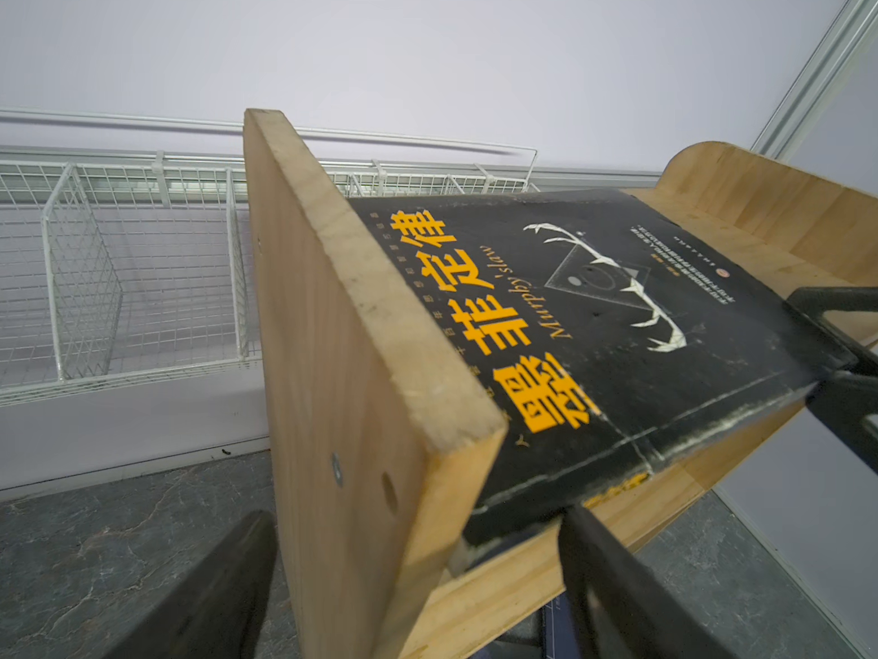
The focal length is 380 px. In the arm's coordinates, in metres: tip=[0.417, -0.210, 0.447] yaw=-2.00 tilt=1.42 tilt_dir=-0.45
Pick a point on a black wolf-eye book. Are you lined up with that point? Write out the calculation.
Black wolf-eye book: at (626, 343)
Where the gripper would land if lowered straight down: (406, 536)
Gap right in the image ~ 0.083 m
Gap up in the image ~ 0.066 m
Image right, in the arm's axes = (cos(yaw), sin(yaw)) = (cos(-2.00), sin(-2.00)) = (-0.416, -0.909)
Image up, in the arm's axes = (-sin(yaw), cos(yaw)) = (0.909, -0.416)
Move = gap right * image right + gap up * image up = 0.083 * (-0.416, -0.909) + 0.066 * (0.909, -0.416) = (0.025, -0.103) m
New position = tip + move = (0.417, -0.210) + (0.025, -0.103) = (0.442, -0.313) m
Distance to move = sqrt(0.025**2 + (-0.103)**2) = 0.106 m
Lined up (within 0.02 m)? 0.106 >= 0.02, so no
